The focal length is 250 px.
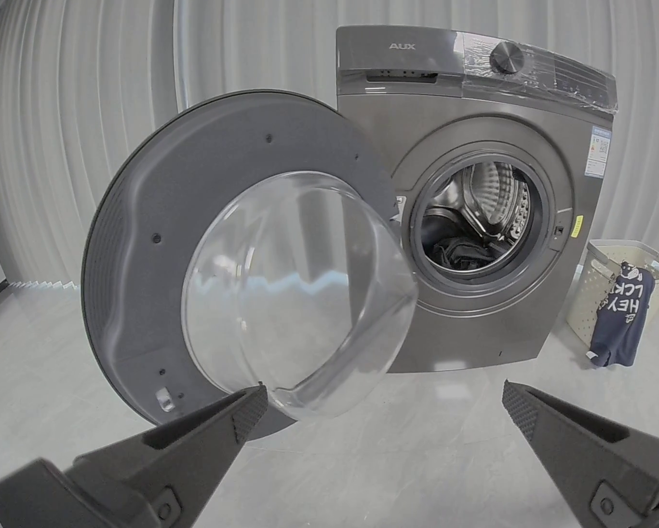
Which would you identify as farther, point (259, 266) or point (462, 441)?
point (462, 441)

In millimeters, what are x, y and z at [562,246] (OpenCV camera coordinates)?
(536, -40, 423)

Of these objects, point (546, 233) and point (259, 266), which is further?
point (546, 233)

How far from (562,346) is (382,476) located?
762 millimetres

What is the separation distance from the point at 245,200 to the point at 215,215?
0.030m

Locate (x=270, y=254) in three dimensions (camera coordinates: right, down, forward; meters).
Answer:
(-0.053, -0.008, 0.225)

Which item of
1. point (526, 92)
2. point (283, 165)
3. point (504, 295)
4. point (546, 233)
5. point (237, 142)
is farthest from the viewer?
point (504, 295)

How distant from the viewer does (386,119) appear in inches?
15.04

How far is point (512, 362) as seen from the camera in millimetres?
616

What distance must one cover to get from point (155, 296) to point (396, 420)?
61.9cm

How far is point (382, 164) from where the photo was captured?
34.8 cm

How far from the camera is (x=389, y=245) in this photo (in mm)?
314

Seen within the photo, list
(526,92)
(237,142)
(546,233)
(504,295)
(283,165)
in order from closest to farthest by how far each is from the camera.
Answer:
1. (237,142)
2. (283,165)
3. (526,92)
4. (546,233)
5. (504,295)

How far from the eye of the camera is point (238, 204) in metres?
0.220

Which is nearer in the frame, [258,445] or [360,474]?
[360,474]

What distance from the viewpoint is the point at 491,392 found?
0.570 m

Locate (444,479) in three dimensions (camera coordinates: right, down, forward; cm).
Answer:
(23.1, 48.9, 41.0)

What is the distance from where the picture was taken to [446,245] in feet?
2.167

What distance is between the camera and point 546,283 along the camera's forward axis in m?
0.470

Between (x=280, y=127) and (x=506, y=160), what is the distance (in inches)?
16.11

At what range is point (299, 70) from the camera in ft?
2.501

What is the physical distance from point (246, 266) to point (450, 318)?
521 millimetres

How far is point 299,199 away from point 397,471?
0.602 metres
